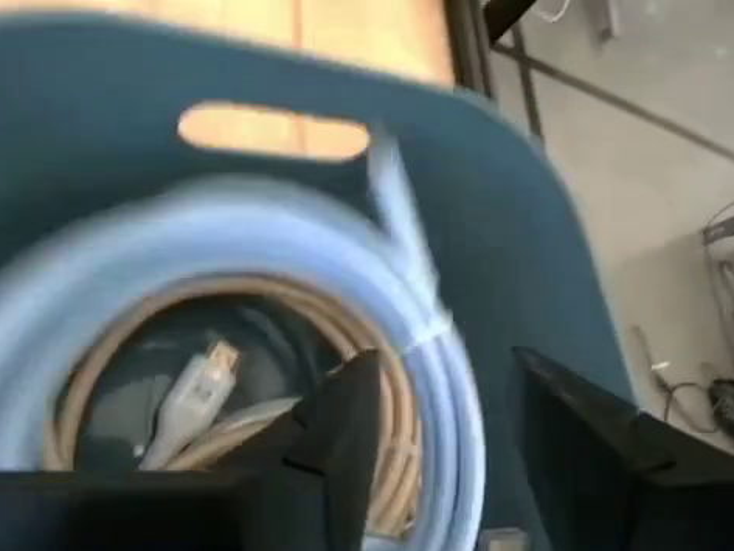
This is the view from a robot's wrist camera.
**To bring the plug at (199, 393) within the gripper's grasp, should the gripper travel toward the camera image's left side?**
Yes

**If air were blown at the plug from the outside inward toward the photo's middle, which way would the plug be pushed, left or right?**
Right

